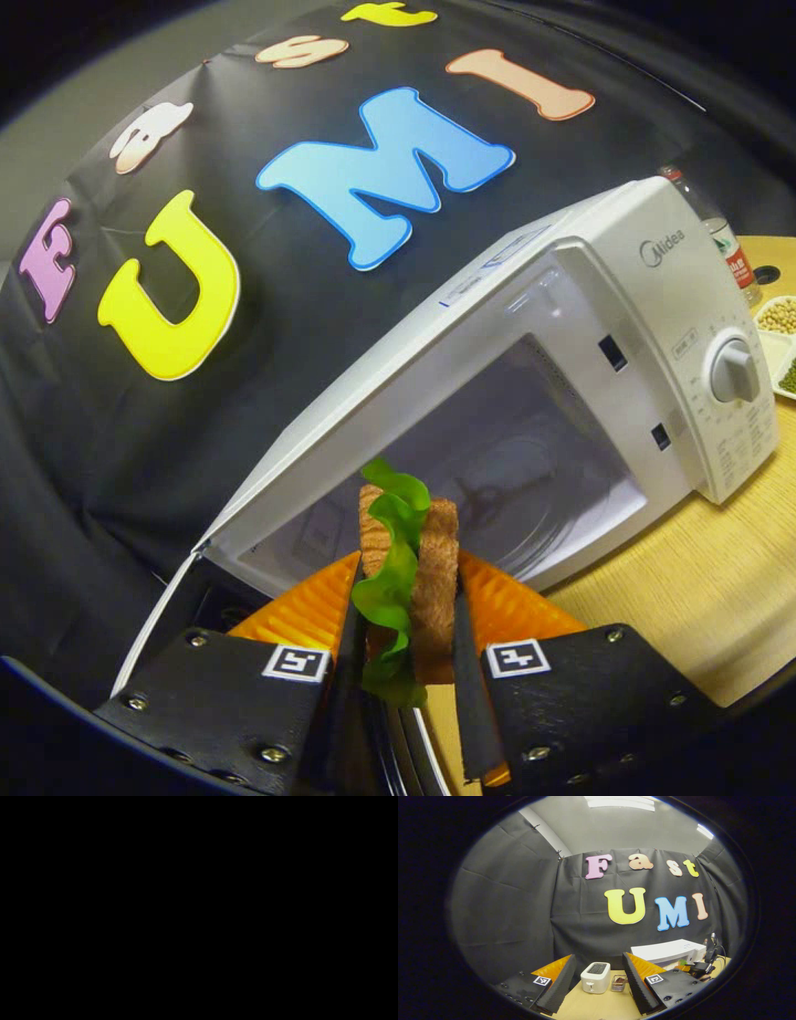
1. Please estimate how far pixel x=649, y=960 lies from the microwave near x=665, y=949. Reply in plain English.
About 167 mm apart.
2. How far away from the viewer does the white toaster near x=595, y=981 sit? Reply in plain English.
About 375 mm from the camera.
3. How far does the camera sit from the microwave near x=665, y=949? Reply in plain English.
It's roughly 437 mm from the lens.
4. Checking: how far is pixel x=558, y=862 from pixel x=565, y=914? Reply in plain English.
~764 mm
